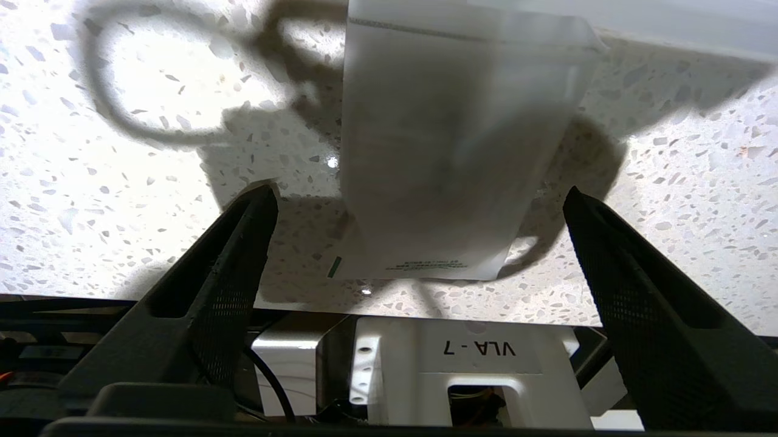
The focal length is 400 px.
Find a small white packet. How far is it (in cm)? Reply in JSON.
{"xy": [468, 74], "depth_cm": 10.6}
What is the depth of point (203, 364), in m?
0.085
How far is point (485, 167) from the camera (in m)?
0.124
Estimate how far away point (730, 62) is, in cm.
11.0
